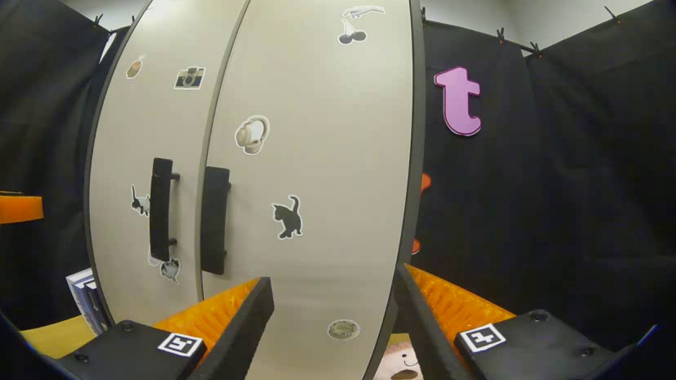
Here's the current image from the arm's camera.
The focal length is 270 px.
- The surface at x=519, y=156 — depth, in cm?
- 82.6 cm
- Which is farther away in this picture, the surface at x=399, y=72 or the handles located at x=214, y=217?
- The surface at x=399, y=72
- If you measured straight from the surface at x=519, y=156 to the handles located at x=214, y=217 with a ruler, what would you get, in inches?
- 40.3 in
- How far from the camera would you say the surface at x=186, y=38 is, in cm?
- 28.8 cm
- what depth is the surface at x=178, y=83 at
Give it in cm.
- 28.8 cm
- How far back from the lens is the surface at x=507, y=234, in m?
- 0.836 m
